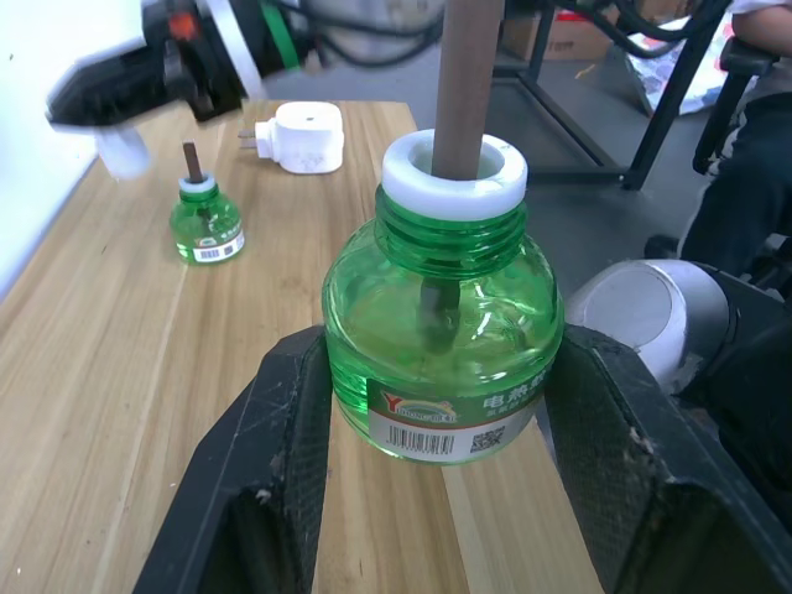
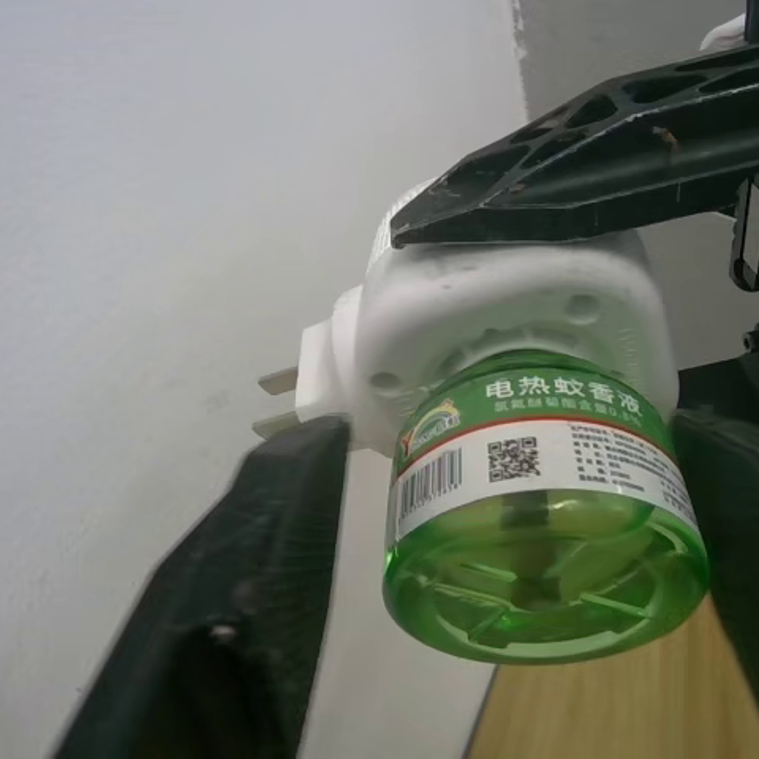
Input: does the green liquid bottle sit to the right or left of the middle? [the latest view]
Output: right
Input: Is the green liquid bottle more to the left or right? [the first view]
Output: left
